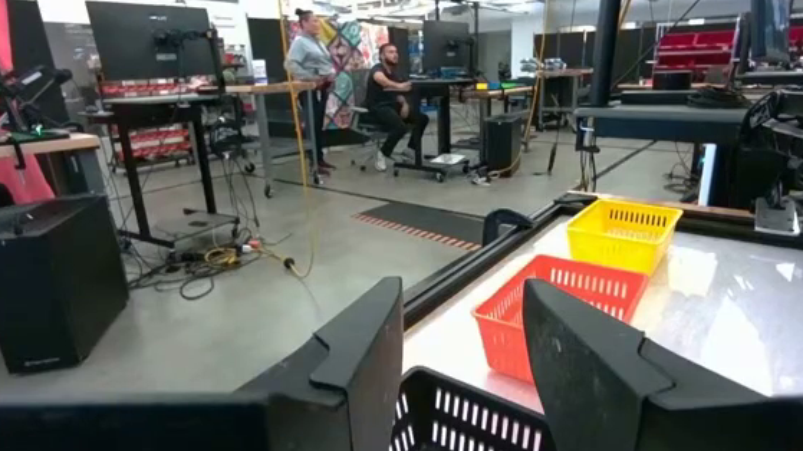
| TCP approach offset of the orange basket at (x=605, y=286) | 31 cm |
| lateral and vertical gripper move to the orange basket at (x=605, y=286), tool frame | Right 17 cm / down 16 cm |
